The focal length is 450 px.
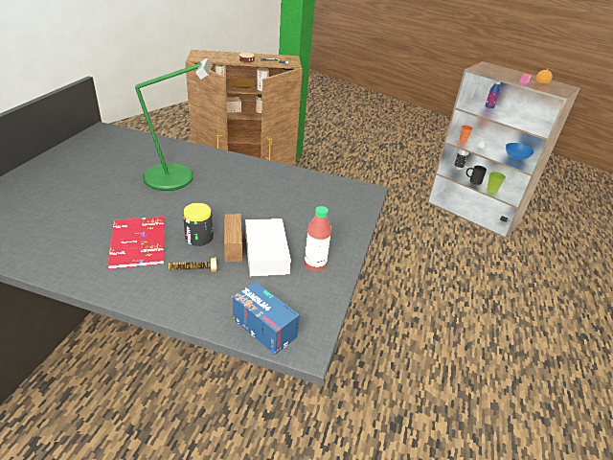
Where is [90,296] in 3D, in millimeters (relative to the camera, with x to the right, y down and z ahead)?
(-499, 154, 1050)

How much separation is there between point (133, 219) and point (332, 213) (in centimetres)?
58.1

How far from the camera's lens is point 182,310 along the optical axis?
3.404 ft

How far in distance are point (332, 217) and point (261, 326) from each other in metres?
0.528

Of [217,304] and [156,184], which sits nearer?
[217,304]

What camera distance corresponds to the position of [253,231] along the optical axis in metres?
1.214

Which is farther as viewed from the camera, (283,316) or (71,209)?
(71,209)

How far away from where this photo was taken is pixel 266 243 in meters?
1.176

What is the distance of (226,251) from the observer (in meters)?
1.163

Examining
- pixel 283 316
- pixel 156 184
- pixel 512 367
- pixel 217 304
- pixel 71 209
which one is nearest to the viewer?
pixel 283 316

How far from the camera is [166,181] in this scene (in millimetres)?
1438

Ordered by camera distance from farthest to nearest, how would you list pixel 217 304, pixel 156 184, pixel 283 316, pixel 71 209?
pixel 156 184
pixel 71 209
pixel 217 304
pixel 283 316

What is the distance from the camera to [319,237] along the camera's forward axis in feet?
3.664

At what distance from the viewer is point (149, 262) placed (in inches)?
45.06

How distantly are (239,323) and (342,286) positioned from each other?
0.922 ft

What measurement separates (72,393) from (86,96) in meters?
1.111

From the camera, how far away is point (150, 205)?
1.359 metres

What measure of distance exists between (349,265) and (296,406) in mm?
801

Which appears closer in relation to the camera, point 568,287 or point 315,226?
point 315,226

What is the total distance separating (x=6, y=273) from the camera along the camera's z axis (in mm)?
1087

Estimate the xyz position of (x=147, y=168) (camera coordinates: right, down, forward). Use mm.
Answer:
(-533, -208, 1530)

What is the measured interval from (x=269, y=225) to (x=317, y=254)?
17.4 centimetres

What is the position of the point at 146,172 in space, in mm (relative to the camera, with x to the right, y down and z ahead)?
(-519, -184, 1470)
